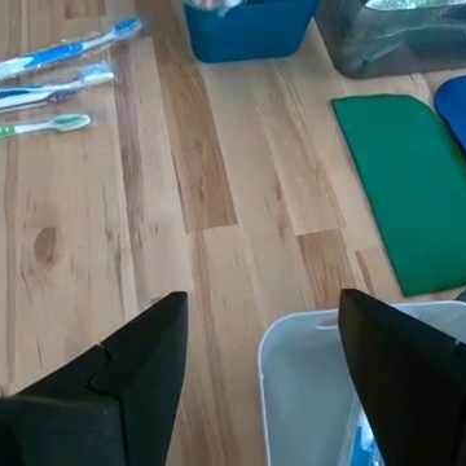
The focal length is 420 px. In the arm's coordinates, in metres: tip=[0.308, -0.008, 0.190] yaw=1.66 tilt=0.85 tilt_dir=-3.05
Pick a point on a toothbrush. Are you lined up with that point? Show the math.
Toothbrush: pixel (11, 69)
Going straight down, the gripper lands at: (246, 397)
Gap right in the image ≈ -0.217 m
Gap up in the image ≈ 0.286 m
Image right, in the arm's axes = (cos(yaw), sin(yaw)) = (cos(1.66), sin(1.66)) = (-0.089, 0.996)
Image up, in the arm's axes = (-sin(yaw), cos(yaw)) = (-0.996, -0.089)
Move = gap right × image right + gap up × image up = -0.217 × (-0.089, 0.996) + 0.286 × (-0.996, -0.089) = (-0.266, -0.242) m
Goal = tip + move = (0.308, -0.008) + (-0.266, -0.242) = (0.042, -0.250) m
Distance to move = √((-0.266)² + (-0.242)²) = 0.360 m
Lined up (within 0.02 m)? 0.360 ≥ 0.02, so no
